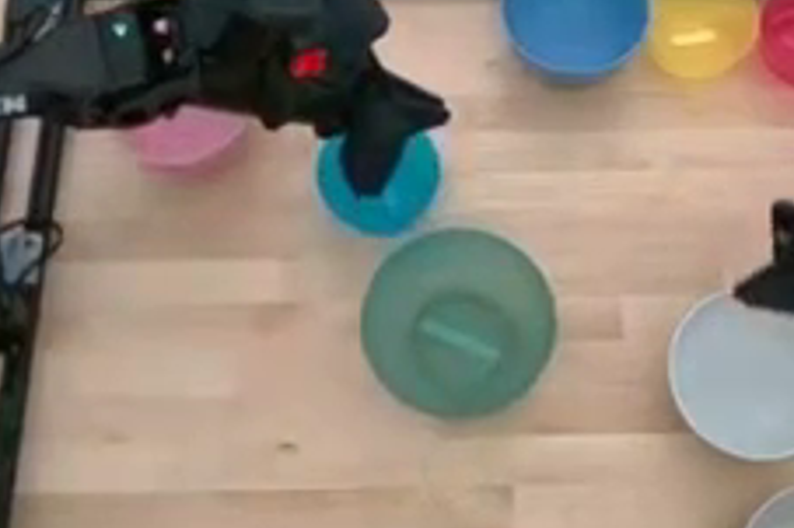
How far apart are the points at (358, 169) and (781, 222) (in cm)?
37.8
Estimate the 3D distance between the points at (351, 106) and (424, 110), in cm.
6.3
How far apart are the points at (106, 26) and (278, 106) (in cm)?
12.9
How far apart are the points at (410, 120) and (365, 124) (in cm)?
8.7
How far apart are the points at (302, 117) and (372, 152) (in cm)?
7.5
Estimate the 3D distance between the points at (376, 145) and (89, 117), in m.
0.19
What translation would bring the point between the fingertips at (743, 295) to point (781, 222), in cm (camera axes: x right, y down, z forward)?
5.5, -4.9, 9.2
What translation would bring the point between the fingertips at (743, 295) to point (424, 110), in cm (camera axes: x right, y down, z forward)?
-24.0, -14.0, 0.8
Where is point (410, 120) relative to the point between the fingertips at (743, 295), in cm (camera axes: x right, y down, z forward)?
-25.1, -13.2, 0.7
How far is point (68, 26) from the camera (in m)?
0.73
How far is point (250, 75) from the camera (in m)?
0.77
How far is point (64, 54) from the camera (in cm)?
71.9
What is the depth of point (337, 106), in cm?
80.8
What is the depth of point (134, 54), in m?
0.73
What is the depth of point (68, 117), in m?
0.73
